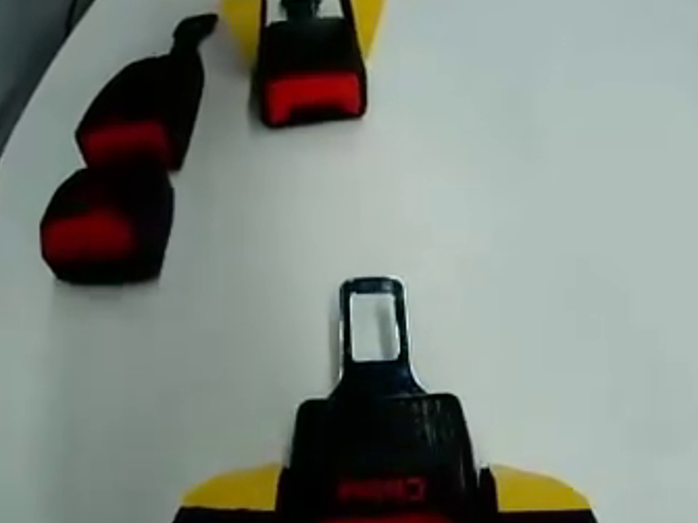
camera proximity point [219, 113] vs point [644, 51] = point [219, 113]
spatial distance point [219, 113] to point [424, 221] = 12.7 centimeters
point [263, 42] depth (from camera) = 20.3 centimeters
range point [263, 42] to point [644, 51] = 30.4 centimeters
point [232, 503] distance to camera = 8.5 centimeters
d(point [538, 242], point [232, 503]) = 16.1 centimeters
